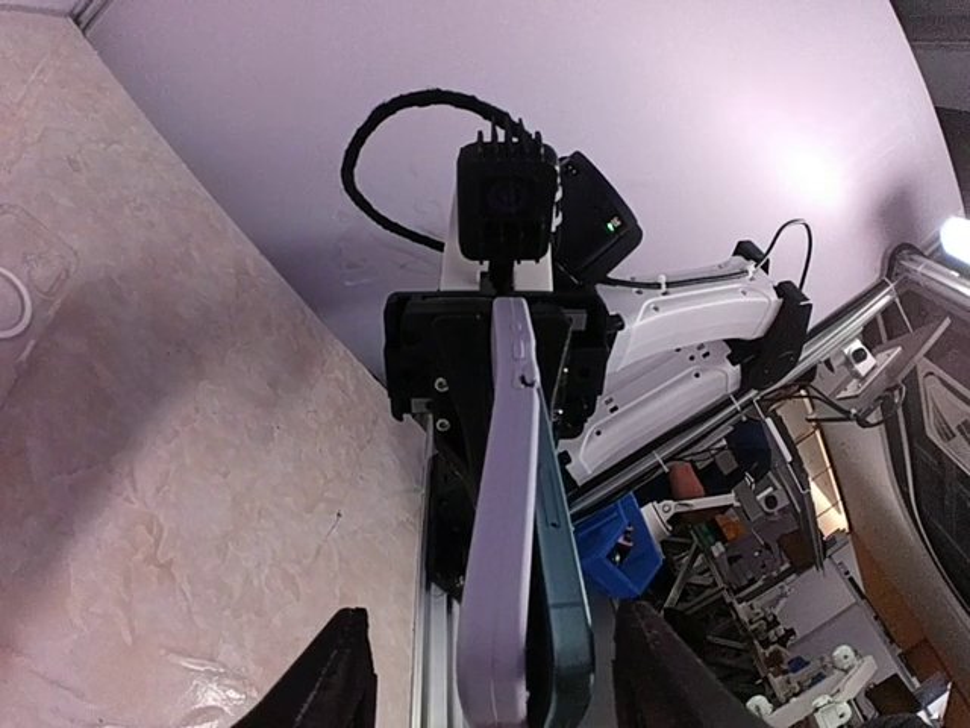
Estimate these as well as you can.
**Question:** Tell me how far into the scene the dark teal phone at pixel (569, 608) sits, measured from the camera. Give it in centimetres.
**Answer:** Roughly 8.6 cm from the viewpoint.

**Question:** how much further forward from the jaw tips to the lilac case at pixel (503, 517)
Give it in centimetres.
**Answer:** 1.5 cm in the pointing direction.

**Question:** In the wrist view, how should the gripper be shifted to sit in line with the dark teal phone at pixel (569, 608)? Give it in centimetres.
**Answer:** 1.3 cm to the right and 1.1 cm up should do it.

